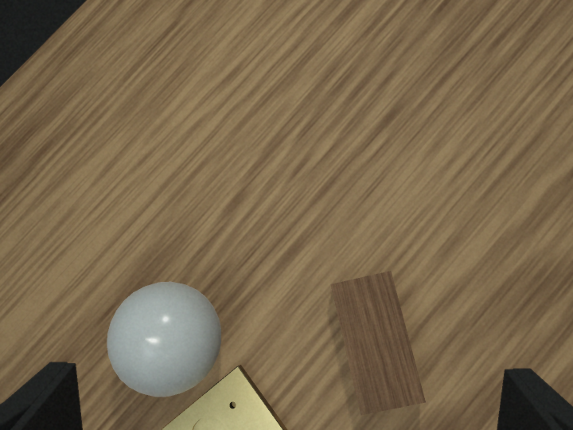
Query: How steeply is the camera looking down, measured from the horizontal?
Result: 74°
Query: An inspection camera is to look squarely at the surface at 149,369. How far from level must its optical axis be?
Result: 60°
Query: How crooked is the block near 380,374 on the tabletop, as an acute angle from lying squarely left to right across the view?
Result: 78°
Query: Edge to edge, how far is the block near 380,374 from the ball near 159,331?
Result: 3 inches
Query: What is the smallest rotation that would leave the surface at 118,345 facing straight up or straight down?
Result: 29°
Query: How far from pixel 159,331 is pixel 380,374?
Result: 5 inches
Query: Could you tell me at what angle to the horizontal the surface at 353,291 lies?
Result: 0°
